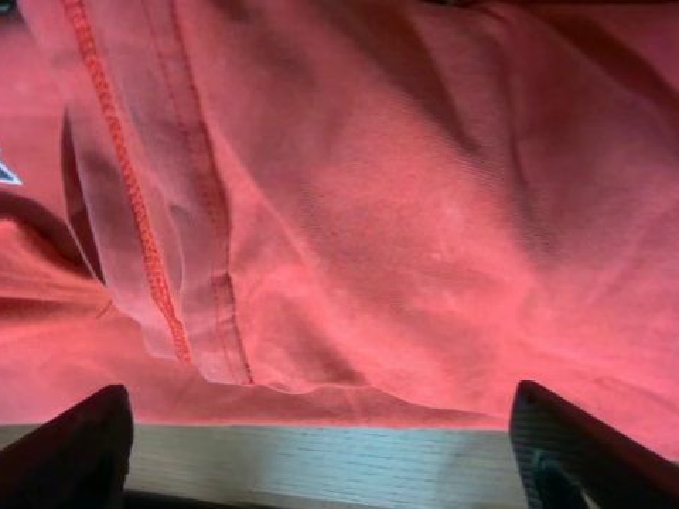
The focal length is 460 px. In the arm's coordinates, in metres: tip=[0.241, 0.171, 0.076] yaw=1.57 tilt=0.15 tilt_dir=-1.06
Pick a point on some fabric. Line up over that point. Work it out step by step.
Fabric: at (296, 212)
Where the gripper would land: (344, 273)
Offset right in the picture ≈ -0.015 m
Offset up in the picture ≈ 0.020 m
Picture right, in the arm's axes = (cos(yaw), sin(yaw)) = (cos(1.57), sin(1.57)) = (0.001, 1.000)
Picture up, in the arm's axes = (-sin(yaw), cos(yaw)) = (-1.000, 0.001)
Move = offset right * picture right + offset up * picture up = -0.015 * (0.001, 1.000) + 0.020 * (-1.000, 0.001) = (-0.020, -0.015) m
New position = tip + move = (0.241, 0.171) + (-0.020, -0.015) = (0.221, 0.156) m
Distance to move = sqrt((-0.020)^2 + (-0.015)^2) = 0.025 m
Lined up to begin with (within 0.02 m)? 0.025 >= 0.02, so no
